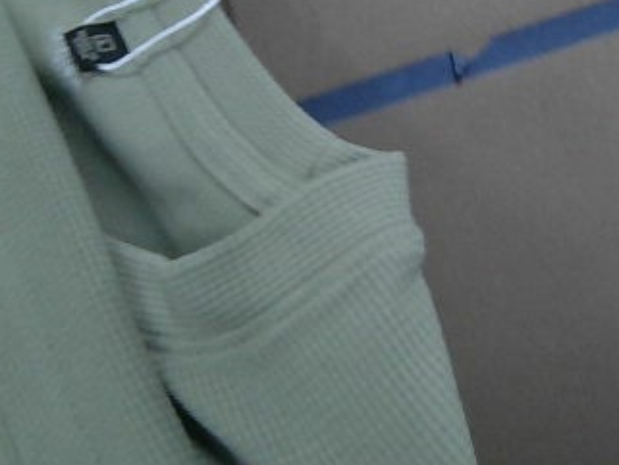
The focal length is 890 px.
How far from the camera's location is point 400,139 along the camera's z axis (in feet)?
0.78

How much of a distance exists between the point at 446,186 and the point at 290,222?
45 millimetres

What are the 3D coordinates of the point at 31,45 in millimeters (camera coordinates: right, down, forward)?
(-78, -53, 260)

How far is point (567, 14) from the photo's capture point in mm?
237

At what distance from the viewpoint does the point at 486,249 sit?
0.23 m

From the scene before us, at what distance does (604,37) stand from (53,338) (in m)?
0.16

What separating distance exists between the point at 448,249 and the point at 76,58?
117mm

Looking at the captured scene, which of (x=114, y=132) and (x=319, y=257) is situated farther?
(x=114, y=132)

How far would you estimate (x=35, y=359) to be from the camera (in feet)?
0.74

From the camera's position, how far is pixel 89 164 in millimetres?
260

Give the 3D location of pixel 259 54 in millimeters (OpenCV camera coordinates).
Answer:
(-14, -50, 251)

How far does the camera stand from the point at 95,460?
0.22m

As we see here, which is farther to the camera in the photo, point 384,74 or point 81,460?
point 384,74

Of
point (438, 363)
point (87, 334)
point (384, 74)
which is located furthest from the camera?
point (384, 74)

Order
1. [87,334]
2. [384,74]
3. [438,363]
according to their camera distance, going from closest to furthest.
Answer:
[438,363] < [87,334] < [384,74]

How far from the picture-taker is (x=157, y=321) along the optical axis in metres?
0.22

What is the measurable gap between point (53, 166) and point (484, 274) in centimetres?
11.4

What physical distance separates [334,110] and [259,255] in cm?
5.1

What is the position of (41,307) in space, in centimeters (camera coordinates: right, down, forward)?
(-6.4, 1.8, 22.6)

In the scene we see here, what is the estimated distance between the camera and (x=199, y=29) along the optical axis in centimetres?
25.3

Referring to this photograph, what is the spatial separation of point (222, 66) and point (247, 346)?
8.3 centimetres

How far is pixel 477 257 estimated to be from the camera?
0.750ft

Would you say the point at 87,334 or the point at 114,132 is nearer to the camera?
the point at 87,334
